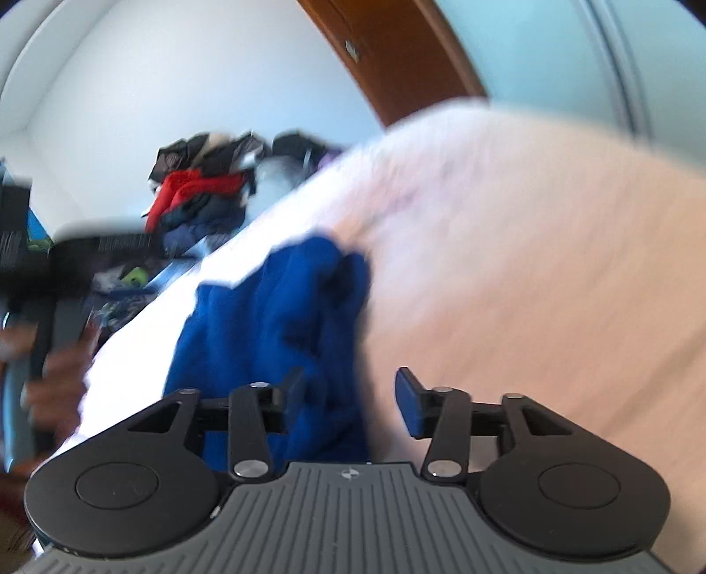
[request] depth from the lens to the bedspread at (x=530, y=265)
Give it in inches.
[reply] 6.3
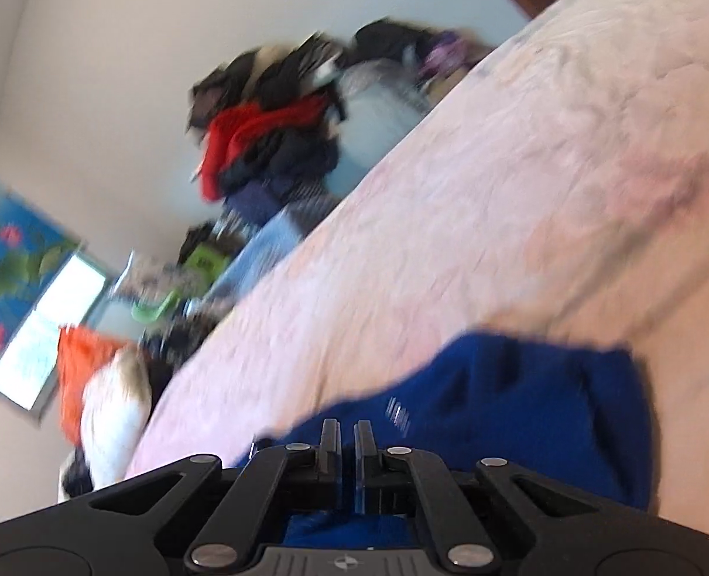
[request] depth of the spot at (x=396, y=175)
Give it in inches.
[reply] 20.1
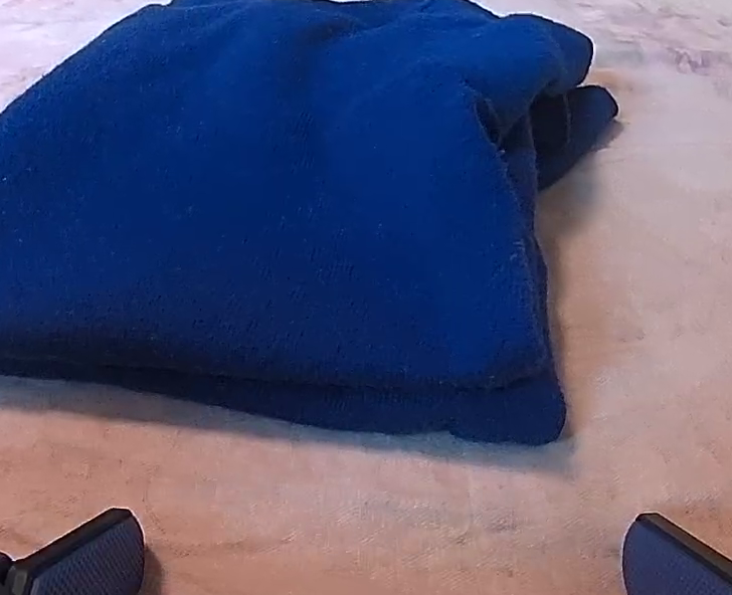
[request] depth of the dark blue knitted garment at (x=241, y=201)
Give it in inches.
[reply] 7.7
